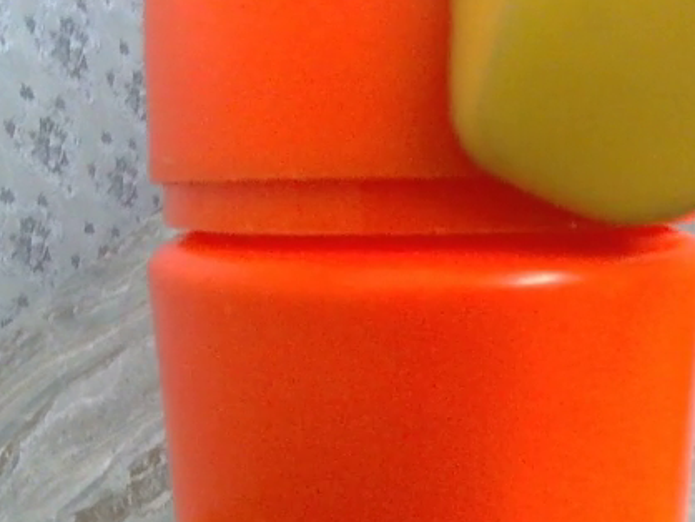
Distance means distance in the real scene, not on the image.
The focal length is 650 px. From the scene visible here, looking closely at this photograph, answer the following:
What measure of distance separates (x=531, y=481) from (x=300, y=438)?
0.017 meters

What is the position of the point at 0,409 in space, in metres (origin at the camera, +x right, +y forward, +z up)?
(-0.239, 0.471, -0.104)

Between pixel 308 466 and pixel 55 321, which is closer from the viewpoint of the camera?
pixel 308 466

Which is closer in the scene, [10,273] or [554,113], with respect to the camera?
[554,113]

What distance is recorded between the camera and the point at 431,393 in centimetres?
4.4

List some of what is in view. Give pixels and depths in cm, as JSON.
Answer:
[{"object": "orange bottle", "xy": [429, 409], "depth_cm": 4.4}]

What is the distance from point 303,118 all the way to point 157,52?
0.017 metres

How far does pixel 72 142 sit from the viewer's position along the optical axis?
620 mm

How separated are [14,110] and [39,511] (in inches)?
13.10

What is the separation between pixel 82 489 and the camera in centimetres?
40.0

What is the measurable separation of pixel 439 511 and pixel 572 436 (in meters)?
0.011

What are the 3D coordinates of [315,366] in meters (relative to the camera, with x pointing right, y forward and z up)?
(-0.002, 0.046, -0.007)

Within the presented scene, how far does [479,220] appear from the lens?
0.045 m

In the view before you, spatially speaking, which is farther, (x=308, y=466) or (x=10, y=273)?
(x=10, y=273)

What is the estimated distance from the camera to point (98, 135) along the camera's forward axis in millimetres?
643

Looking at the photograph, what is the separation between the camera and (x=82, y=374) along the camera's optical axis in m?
0.490

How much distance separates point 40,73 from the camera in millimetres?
586

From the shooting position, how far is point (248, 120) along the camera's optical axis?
0.048m
